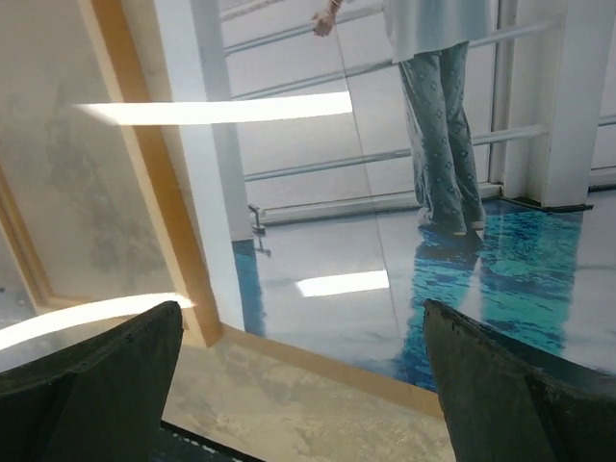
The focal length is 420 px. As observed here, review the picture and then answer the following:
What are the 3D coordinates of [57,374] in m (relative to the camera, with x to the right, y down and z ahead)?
(-0.047, 0.027, 0.078)

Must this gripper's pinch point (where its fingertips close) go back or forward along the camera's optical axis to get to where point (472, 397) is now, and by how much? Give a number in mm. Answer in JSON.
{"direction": "back", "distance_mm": 45}

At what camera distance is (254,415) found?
33.2 cm

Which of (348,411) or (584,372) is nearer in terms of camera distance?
(584,372)

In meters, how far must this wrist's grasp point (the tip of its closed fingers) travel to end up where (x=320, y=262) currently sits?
0.086

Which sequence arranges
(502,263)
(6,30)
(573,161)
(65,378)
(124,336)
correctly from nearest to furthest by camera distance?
(65,378), (124,336), (573,161), (502,263), (6,30)

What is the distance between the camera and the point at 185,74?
0.807ft

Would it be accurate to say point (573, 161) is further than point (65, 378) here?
Yes

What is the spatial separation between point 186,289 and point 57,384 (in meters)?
0.222

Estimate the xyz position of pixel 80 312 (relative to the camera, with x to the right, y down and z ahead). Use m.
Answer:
(-0.260, 0.093, 0.471)

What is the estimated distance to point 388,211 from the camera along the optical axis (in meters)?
0.198

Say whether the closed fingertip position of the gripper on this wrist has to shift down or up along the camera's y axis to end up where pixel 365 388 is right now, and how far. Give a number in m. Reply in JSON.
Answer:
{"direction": "down", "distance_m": 0.065}

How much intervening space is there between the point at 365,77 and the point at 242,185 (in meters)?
0.101

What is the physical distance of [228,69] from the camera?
0.226 metres

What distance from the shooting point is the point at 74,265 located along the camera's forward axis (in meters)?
0.439

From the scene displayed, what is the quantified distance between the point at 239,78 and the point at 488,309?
0.169m

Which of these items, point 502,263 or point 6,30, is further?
point 6,30

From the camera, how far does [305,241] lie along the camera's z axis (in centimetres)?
23.4

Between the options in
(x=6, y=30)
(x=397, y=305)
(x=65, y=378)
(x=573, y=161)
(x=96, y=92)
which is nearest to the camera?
(x=65, y=378)

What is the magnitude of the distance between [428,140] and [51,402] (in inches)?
6.18

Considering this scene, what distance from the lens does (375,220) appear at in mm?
203

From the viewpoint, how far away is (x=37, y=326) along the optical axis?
1.757 ft

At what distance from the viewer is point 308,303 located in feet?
0.817

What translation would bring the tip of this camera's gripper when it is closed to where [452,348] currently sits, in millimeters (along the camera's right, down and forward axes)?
(43, 5, -32)

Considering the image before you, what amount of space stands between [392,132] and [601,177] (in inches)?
3.14

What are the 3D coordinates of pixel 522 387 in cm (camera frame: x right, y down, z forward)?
(4.1, 3.0, 7.9)

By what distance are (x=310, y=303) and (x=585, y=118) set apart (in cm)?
16.3
